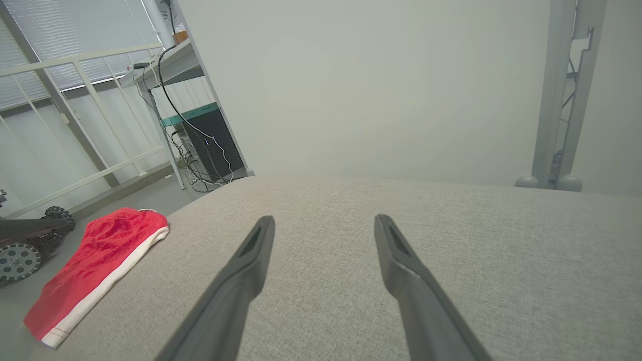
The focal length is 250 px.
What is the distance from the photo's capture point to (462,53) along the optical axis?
46.4 centimetres

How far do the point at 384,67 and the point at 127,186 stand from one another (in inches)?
80.11

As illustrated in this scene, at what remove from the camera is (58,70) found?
1.594 meters

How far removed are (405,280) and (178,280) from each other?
322mm

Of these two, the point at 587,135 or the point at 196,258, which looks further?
the point at 587,135

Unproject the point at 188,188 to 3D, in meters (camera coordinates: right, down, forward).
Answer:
(-0.847, 0.064, 1.575)

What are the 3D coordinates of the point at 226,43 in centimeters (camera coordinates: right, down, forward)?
(-29.7, -42.6, 76.8)

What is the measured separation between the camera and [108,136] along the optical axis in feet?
6.022

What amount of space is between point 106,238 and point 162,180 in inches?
70.32

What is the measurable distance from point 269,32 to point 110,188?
1.943m

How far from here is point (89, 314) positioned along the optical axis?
11.61 inches

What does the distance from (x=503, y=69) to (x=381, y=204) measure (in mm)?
353

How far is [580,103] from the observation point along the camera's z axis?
1.326 ft

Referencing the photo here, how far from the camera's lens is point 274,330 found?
205mm

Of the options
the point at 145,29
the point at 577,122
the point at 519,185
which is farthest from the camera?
the point at 145,29

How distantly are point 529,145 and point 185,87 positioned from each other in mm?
2247

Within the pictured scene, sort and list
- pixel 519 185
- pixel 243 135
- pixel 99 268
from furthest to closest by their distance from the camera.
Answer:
pixel 243 135, pixel 519 185, pixel 99 268

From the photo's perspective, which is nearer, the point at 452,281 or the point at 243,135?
the point at 452,281

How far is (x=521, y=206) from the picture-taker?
277 mm

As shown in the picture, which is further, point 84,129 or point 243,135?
point 84,129

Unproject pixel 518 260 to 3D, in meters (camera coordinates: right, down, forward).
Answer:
(0.167, 0.070, 0.204)

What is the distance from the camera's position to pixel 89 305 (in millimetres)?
294

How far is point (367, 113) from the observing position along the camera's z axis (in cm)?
62.9
